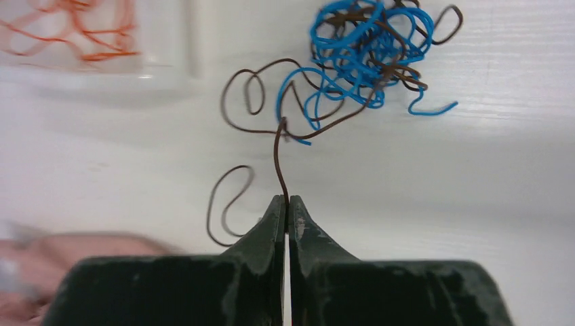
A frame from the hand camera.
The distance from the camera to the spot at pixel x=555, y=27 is 6.0 inches.
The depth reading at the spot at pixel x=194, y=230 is 11.1 inches.
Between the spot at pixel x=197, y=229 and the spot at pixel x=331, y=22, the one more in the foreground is the spot at pixel x=331, y=22.
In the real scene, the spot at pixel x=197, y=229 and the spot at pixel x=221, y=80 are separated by 5.6 inches, point to point.
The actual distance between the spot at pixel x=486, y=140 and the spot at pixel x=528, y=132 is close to 0.8 inches.
